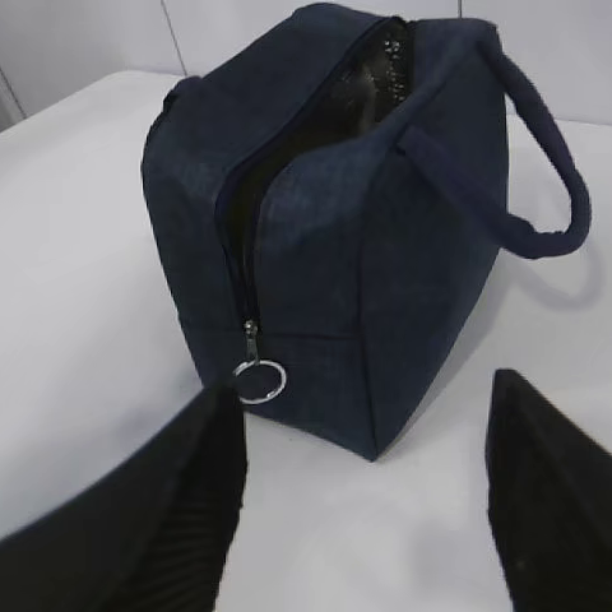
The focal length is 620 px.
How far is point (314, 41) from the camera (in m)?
0.346
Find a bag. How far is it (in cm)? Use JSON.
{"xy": [327, 172], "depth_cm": 26.1}
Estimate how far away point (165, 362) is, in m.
0.437
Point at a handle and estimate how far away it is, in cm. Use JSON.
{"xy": [513, 232], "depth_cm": 27.1}
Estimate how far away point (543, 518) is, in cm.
9.0
